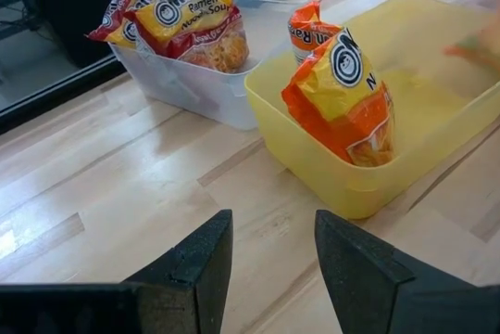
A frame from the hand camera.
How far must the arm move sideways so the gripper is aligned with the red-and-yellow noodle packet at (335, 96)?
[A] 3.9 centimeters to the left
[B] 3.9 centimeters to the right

B

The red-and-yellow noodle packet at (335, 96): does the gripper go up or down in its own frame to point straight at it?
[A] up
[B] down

A

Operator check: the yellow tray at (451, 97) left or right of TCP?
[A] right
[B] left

A

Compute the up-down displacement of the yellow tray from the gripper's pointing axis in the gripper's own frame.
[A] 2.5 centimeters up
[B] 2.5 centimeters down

A

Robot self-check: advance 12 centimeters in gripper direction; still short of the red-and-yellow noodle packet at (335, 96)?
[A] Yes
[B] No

B

